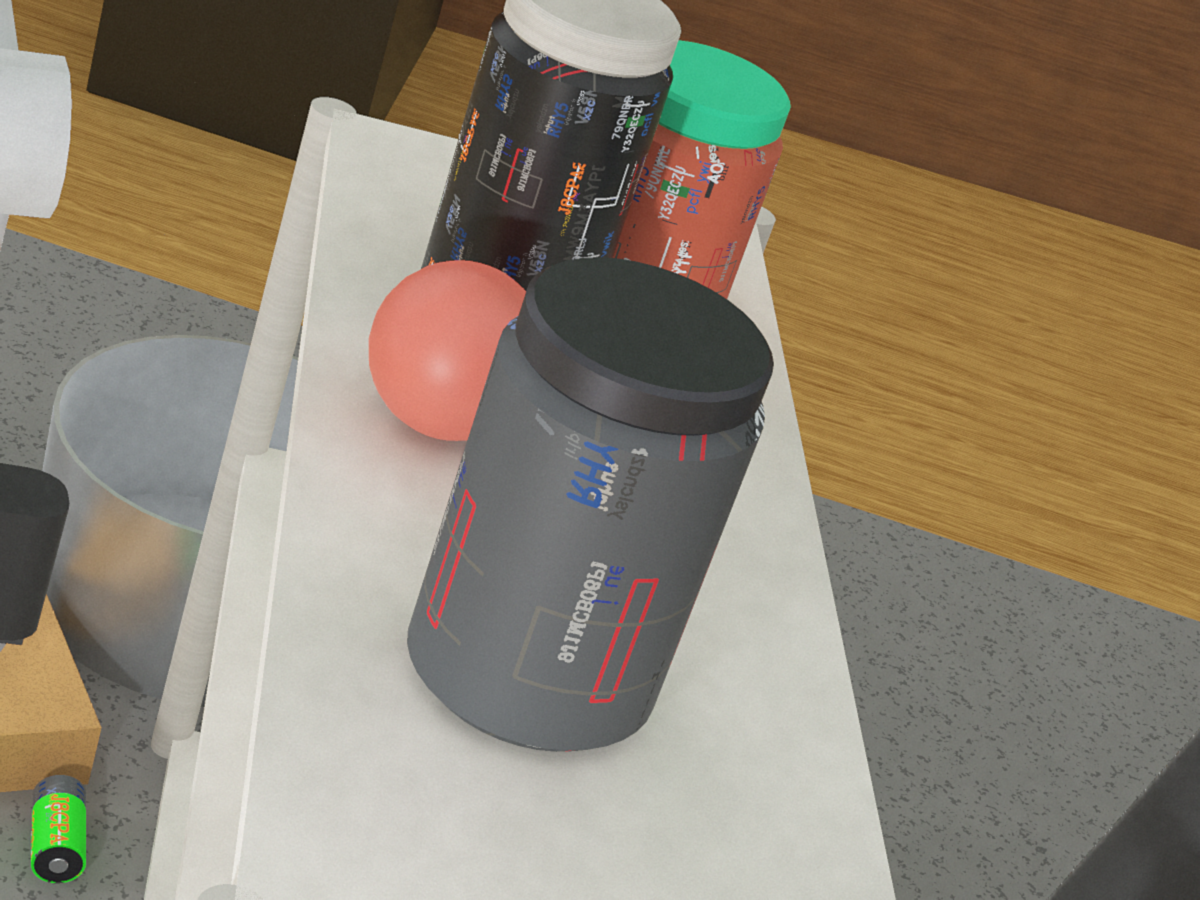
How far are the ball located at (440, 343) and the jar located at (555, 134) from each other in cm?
roughly 9.6 centimetres
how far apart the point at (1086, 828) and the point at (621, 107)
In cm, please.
roughly 73.4 centimetres
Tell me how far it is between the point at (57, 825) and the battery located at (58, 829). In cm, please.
roughly 0.3 centimetres
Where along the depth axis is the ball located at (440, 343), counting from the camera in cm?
roughly 82.6 centimetres
